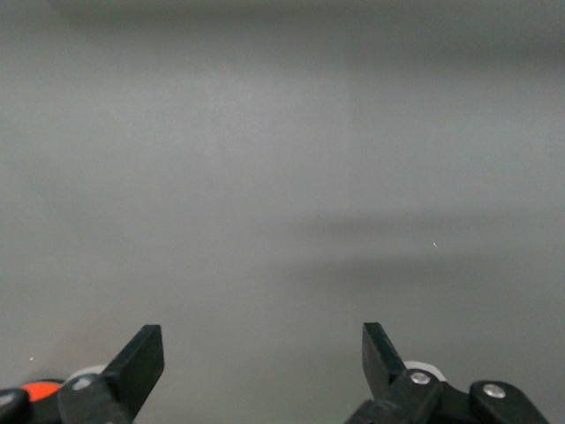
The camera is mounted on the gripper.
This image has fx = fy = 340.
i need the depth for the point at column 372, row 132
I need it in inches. 20.3 inches
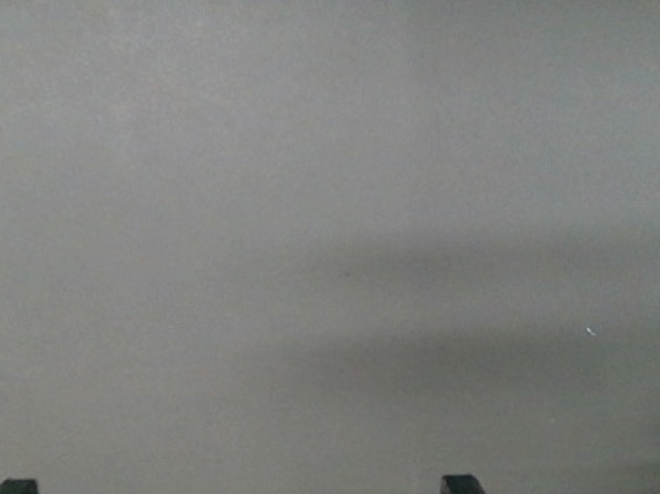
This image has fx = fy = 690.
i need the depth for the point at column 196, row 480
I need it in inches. 21.7 inches
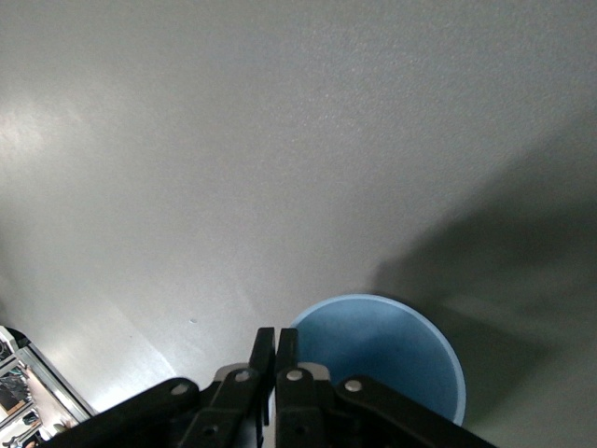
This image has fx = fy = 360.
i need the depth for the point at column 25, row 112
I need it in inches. 13.0 inches
